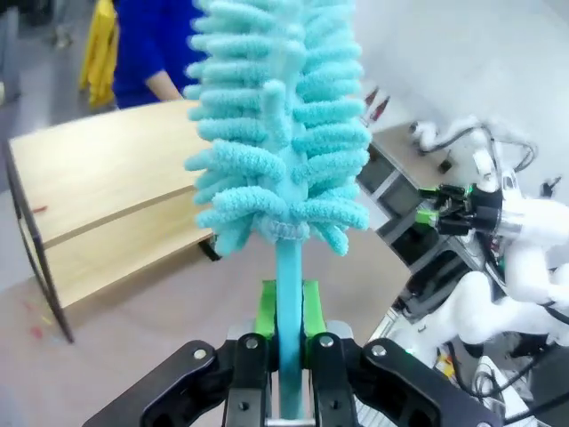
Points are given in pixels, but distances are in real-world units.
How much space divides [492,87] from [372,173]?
5.320 ft

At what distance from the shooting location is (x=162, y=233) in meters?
0.582

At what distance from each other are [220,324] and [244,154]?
654 mm

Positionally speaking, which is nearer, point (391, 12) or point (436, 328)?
point (436, 328)

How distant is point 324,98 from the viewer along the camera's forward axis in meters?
0.116

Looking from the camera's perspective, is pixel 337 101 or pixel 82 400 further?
pixel 82 400

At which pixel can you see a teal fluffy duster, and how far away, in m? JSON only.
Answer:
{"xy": [280, 124], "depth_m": 0.107}

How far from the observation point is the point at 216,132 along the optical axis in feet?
0.367

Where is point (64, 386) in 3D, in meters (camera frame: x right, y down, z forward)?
(-0.413, 0.312, 0.442)

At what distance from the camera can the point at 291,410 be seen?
0.371ft

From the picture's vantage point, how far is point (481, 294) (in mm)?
811

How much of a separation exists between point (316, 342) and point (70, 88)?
2872mm

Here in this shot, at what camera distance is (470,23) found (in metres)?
2.413

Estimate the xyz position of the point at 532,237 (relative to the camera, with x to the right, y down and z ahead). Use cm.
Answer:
(48.8, 3.8, 50.6)

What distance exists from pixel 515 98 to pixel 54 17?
472.1 cm

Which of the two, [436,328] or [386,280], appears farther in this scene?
[386,280]

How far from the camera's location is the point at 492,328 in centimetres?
74.3

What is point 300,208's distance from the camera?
0.368 ft
